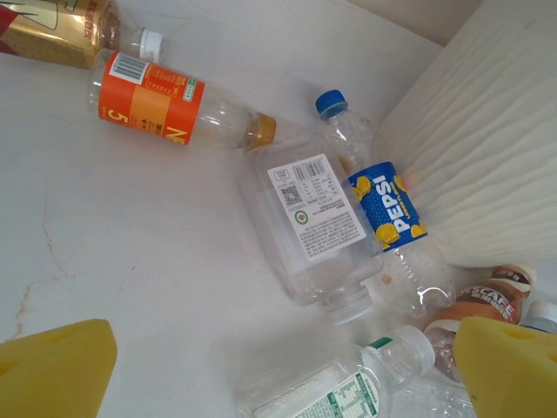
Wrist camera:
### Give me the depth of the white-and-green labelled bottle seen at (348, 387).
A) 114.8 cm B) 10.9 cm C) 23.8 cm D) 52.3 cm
C) 23.8 cm

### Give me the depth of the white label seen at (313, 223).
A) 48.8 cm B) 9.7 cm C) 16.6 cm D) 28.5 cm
D) 28.5 cm

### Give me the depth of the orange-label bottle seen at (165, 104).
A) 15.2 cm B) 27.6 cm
B) 27.6 cm

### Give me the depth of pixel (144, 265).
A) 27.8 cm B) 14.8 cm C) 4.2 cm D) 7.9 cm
A) 27.8 cm

